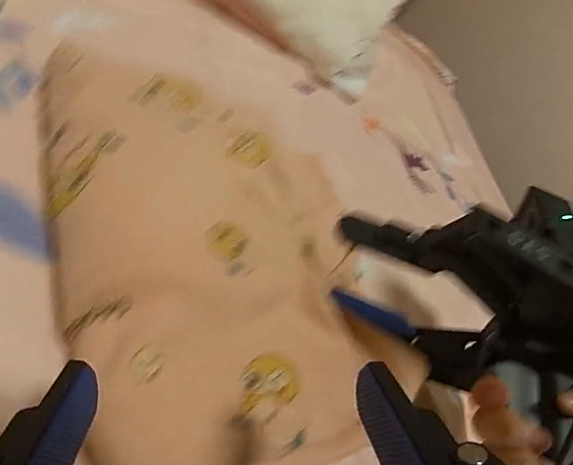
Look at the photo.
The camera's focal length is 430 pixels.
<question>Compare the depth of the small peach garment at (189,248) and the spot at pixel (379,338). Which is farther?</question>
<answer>spot at pixel (379,338)</answer>
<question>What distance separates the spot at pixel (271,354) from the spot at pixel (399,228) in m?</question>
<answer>0.083</answer>
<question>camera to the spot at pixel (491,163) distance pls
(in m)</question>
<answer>1.289</answer>
